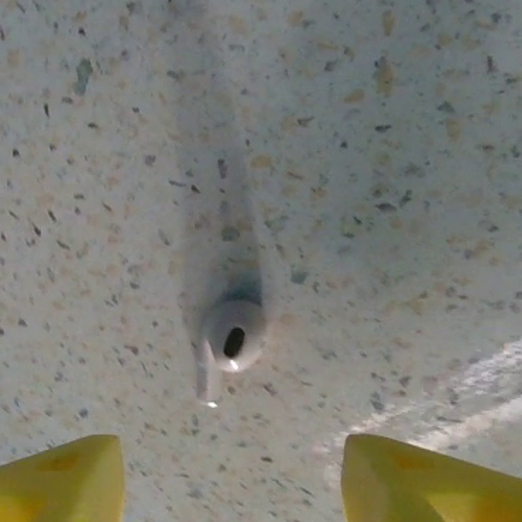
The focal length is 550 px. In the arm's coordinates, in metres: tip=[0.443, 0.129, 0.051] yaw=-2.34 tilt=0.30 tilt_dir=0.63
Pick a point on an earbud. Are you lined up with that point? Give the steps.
Earbud: pixel (229, 333)
Going straight down, the gripper lands at: (278, 343)
Gap right in the picture ≈ -0.008 m
Gap up in the picture ≈ 0.009 m
Picture right, in the arm's axes = (cos(yaw), sin(yaw)) = (cos(-2.34), sin(-2.34)) = (-0.696, -0.718)
Picture up, in the arm's axes = (-sin(yaw), cos(yaw)) = (0.718, -0.696)
Move = gap right * picture right + gap up * picture up = -0.008 * (-0.696, -0.718) + 0.009 * (0.718, -0.696) = (0.012, -0.001) m
Goal = tip + move = (0.443, 0.129) + (0.012, -0.001) = (0.455, 0.128) m
Length of the move = sqrt(0.012^2 + (-0.001)^2) = 0.012 m
Lined up (within 0.02 m)? 0.012 < 0.02, so yes
